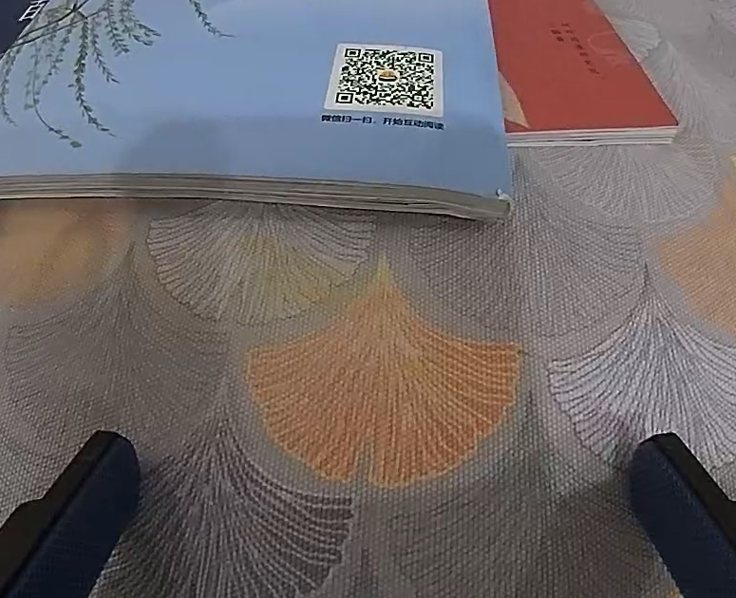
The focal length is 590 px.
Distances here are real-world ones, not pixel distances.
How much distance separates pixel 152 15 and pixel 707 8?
0.23 metres

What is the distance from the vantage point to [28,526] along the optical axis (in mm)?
74

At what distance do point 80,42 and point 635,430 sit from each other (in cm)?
19.3

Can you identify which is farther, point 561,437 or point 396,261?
point 396,261

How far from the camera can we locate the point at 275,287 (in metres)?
0.13

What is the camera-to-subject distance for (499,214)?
13.1 centimetres

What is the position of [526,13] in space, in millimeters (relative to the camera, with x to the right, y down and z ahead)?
(55, -99, 182)

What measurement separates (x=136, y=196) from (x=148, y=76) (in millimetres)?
40

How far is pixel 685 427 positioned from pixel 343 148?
0.10 meters

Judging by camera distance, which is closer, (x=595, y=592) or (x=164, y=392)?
(x=595, y=592)

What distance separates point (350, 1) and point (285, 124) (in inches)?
2.39

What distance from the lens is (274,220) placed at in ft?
0.46

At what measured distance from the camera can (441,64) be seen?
0.15 m

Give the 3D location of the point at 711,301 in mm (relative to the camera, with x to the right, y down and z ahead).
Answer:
(84, 1, 126)

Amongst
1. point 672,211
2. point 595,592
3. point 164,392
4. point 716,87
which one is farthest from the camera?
point 716,87

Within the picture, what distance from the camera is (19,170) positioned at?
0.13m

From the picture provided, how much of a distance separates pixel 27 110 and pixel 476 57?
0.13m

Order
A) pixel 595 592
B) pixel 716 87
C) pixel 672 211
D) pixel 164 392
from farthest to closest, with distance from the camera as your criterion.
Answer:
pixel 716 87, pixel 672 211, pixel 164 392, pixel 595 592

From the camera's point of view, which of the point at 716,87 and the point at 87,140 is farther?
the point at 716,87

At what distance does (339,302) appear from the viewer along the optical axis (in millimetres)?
128

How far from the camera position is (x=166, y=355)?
12.2cm

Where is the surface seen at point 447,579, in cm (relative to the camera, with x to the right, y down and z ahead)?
(1.4, 5.2, 9.9)

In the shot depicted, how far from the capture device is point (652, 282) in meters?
0.13
